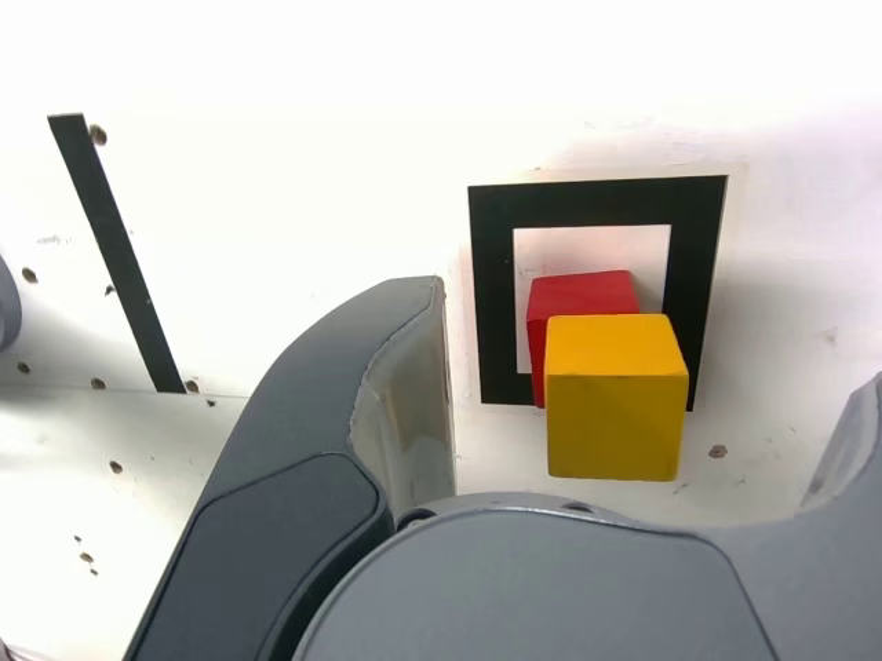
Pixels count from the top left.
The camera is 22.0 centimetres above the work surface.
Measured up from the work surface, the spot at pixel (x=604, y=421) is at 7.8 centimetres.
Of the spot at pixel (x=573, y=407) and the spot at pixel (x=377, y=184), the spot at pixel (x=377, y=184) is lower.
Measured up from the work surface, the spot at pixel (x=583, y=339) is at 5.8 centimetres.
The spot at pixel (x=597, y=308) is 3.3 centimetres above the work surface.
